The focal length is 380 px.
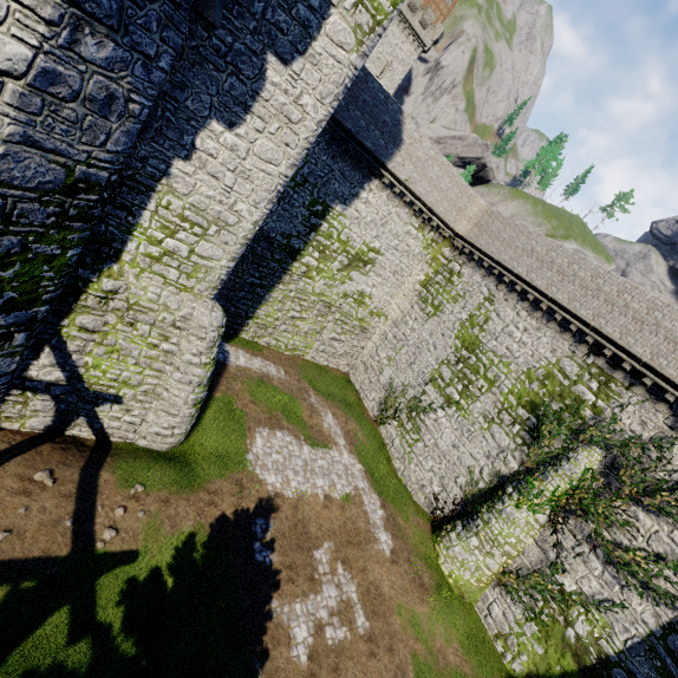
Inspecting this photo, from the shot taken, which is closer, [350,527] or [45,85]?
[45,85]

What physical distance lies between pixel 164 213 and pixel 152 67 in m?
4.06

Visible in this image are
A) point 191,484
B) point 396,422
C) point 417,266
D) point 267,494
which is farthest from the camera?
point 417,266

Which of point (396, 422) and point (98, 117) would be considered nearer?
point (98, 117)

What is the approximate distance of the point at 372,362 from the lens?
1131 inches

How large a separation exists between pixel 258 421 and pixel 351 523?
21.5ft

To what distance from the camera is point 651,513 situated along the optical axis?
48.2 ft

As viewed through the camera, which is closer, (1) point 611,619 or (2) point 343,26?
(2) point 343,26

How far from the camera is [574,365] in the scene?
60.3 feet

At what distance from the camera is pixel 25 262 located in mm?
8828

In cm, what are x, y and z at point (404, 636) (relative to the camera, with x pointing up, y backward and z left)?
(-1182, -1502, -263)

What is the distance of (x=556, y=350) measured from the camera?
63.1 ft

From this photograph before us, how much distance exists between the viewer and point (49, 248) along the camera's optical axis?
9.06 m

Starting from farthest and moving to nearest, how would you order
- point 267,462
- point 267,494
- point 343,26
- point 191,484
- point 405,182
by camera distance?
point 405,182, point 267,462, point 267,494, point 191,484, point 343,26

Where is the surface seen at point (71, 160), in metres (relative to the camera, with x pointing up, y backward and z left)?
(3.70, -8.00, 5.52)

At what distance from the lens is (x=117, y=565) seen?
10.8 metres

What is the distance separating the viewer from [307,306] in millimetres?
25030

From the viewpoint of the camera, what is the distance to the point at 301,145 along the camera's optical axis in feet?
38.1

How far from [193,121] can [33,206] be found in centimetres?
448

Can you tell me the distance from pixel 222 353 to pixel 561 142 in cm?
8286

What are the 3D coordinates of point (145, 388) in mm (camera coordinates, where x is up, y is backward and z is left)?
(-1722, -13511, 6745)

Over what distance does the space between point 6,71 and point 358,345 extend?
2424cm

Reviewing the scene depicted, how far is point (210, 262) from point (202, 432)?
7608 mm
